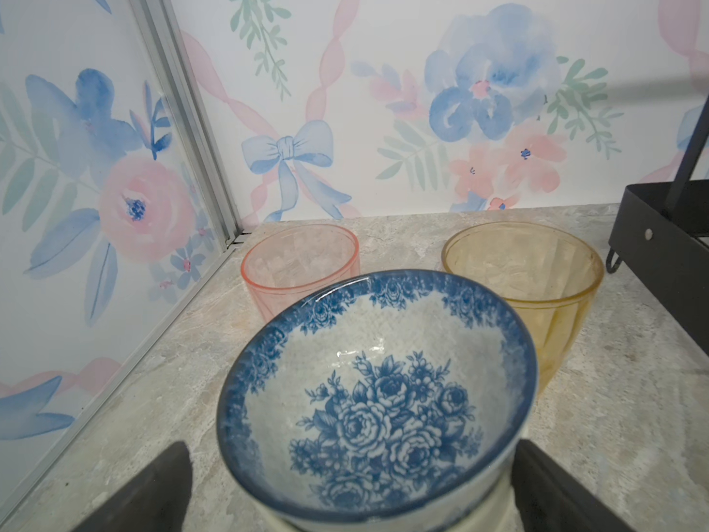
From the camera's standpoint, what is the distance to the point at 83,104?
331mm

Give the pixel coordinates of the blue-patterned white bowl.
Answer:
(377,405)

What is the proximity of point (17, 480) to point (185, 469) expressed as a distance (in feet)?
1.015

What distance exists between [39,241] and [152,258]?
0.409 feet

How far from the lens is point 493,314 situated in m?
0.134

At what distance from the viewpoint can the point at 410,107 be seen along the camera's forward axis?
43.0 cm

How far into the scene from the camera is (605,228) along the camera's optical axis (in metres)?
0.368

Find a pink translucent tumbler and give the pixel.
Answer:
(300, 269)

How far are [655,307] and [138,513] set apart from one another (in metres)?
0.352

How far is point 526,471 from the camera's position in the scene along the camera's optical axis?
0.086m

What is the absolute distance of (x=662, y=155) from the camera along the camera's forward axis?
41.3 cm

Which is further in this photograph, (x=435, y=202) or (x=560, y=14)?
(x=435, y=202)

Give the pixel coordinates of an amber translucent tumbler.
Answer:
(522,285)

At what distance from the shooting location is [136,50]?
1.300ft

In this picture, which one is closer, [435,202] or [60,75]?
[60,75]

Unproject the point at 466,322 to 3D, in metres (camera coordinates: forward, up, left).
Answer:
(0.142, -0.023, -0.049)

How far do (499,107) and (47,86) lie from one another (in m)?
0.481

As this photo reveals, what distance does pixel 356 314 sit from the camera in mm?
164

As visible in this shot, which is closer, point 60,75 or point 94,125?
point 60,75

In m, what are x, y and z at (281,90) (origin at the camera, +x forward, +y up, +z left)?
(0.443, 0.222, 0.099)
